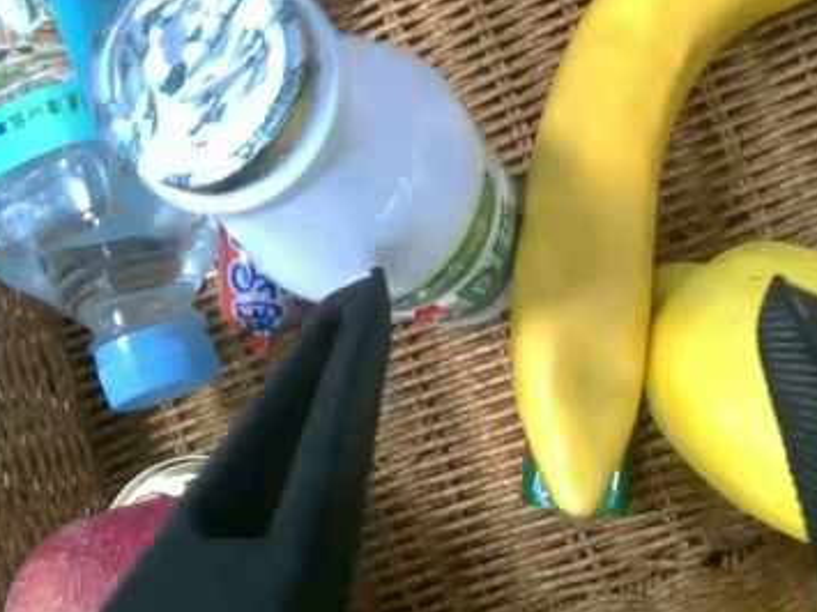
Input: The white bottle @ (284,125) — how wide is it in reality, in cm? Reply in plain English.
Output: A gripper closing on the white bottle @ (284,125) needs an opening of about 4.3 cm.
